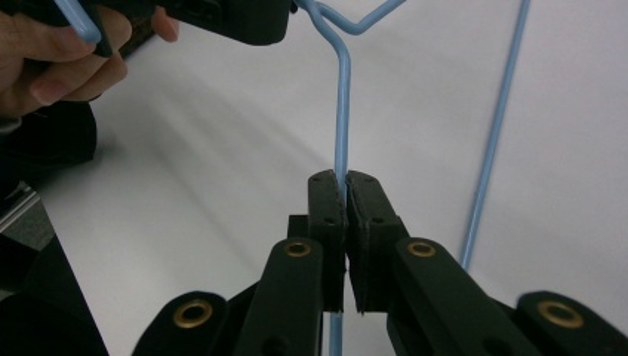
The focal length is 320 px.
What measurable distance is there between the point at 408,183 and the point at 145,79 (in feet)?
0.735

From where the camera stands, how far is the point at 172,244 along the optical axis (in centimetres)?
19.0

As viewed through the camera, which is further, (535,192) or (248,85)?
(248,85)

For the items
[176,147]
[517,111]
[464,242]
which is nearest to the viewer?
[464,242]

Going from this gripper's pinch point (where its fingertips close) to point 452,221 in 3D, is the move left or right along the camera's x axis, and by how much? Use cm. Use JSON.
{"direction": "right", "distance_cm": 5.9}

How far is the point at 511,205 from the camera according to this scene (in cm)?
15.4

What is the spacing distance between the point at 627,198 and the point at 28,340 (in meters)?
0.407

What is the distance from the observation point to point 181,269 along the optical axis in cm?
18.2

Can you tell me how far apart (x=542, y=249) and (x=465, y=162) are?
5.3 centimetres

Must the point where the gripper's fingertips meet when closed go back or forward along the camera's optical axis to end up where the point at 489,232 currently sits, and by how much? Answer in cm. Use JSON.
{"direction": "forward", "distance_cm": 3.9}

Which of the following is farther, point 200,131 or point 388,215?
point 200,131

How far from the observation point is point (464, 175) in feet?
0.544

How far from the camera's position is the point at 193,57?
26.0 cm

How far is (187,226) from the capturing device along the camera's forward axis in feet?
0.634

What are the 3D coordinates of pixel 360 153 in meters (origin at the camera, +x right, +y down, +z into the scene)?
(0.027, -0.014, 0.186)

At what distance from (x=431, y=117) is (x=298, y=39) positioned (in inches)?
4.63

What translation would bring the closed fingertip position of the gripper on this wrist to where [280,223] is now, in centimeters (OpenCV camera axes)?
(-2.7, 1.9, 6.7)

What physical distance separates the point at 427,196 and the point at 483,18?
0.424 feet

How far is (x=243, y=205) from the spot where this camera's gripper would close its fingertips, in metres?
0.093

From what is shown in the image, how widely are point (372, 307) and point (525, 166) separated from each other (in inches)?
5.07

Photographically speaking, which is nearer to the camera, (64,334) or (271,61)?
(271,61)

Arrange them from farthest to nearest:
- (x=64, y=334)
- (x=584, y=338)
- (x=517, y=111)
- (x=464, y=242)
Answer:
(x=64, y=334)
(x=517, y=111)
(x=464, y=242)
(x=584, y=338)

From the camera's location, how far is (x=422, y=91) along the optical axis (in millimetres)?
193

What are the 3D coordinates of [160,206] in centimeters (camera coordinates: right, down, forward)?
(-9.7, 1.9, 20.4)

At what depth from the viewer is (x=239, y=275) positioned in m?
0.172

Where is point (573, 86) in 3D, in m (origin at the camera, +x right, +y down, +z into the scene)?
(0.140, -0.049, 0.172)

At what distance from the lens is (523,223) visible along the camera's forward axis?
0.150 m
